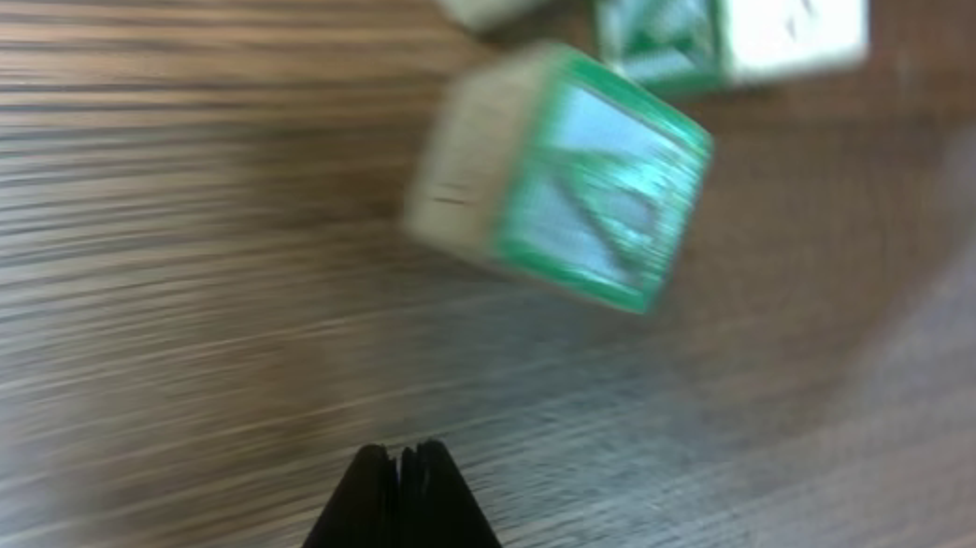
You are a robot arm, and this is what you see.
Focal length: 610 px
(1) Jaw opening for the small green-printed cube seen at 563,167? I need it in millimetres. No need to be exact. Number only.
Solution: 30
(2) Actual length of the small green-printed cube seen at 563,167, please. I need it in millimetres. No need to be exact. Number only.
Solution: 43
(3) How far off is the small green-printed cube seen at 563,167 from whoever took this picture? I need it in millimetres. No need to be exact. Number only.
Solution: 81
